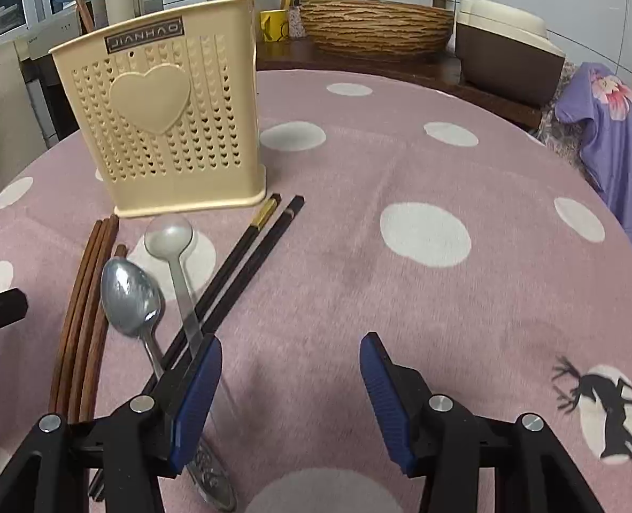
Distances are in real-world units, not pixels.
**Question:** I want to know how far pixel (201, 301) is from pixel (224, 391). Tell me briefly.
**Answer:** From pixel (201, 301) to pixel (224, 391) it is 5.9 centimeters.

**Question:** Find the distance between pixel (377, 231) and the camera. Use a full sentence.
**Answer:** From the viewpoint of this photo, pixel (377, 231) is 23.1 centimeters away.

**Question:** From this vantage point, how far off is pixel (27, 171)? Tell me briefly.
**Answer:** Pixel (27, 171) has a depth from the camera of 33.0 centimeters.

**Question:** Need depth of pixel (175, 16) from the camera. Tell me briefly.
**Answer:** Pixel (175, 16) appears at a camera distance of 13.9 centimeters.

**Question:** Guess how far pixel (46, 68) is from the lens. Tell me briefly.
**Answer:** The camera sees pixel (46, 68) at a depth of 56.5 centimeters.

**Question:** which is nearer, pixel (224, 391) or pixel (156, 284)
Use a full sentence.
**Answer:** Of pixel (224, 391) and pixel (156, 284), the one in front from the camera's view is pixel (224, 391).

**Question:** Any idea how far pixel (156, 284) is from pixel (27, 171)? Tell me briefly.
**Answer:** The estimated distance from pixel (27, 171) to pixel (156, 284) is 37.2 centimeters.

